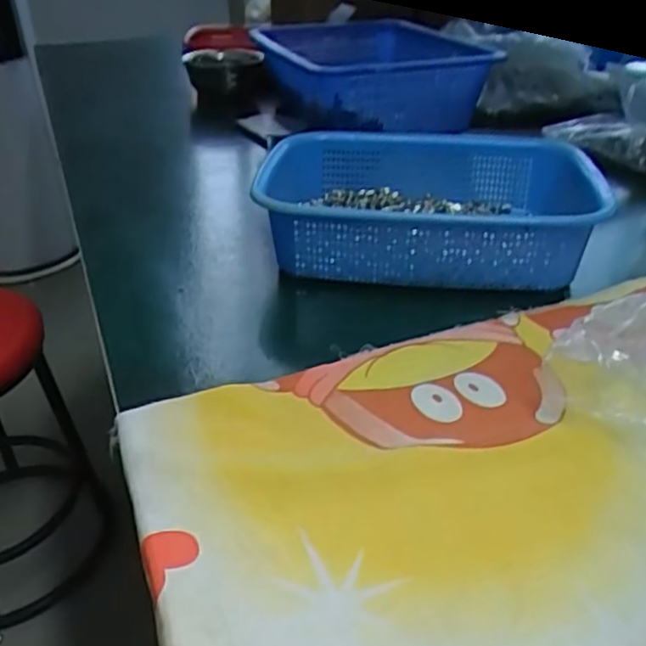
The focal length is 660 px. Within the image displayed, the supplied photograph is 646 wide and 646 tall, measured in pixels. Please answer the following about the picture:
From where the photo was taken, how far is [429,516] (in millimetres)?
332

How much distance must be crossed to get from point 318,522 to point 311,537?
0.034ft

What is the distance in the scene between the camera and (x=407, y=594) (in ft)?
0.97

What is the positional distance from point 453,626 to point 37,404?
112.7cm

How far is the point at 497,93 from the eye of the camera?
34.62 inches

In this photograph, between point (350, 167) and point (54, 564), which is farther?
point (54, 564)

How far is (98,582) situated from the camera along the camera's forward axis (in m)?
1.19

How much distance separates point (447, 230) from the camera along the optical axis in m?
0.48

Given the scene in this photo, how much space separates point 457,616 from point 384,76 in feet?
1.95

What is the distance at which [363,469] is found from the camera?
1.177 ft

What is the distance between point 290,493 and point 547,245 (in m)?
0.28

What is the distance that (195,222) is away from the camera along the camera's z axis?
0.66 m

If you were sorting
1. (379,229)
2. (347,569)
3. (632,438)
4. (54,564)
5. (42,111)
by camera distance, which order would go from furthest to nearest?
(42,111) > (54,564) > (379,229) > (632,438) > (347,569)

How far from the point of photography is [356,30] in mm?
886

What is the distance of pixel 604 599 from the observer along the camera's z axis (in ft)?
0.95

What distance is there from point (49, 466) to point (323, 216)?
1.19 metres

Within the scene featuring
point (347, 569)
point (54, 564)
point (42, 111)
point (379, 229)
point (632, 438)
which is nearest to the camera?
point (347, 569)

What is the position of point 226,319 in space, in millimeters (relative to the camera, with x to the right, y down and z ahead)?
(-74, -3, 507)

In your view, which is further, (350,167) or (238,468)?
(350,167)

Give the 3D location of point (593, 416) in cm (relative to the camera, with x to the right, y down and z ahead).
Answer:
(16.0, 5.5, 38.9)

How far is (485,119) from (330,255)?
0.46 metres

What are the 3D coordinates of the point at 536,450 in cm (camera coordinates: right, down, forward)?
(11.9, 7.1, 36.8)

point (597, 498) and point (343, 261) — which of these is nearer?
point (597, 498)
